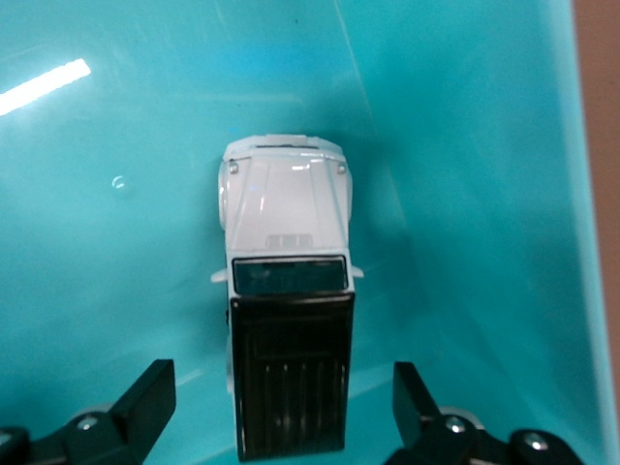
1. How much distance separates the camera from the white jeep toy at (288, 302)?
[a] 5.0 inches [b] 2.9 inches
[a] 5.0 inches
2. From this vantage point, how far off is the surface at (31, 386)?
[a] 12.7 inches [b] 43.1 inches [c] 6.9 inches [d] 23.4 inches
[c] 6.9 inches
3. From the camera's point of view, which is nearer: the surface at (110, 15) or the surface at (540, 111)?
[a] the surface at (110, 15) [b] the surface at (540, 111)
[b] the surface at (540, 111)
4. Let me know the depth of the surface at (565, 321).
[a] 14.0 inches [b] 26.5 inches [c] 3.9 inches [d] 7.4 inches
[c] 3.9 inches
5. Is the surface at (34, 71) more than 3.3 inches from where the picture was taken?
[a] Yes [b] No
[a] Yes
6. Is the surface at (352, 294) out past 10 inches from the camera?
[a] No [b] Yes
[a] No
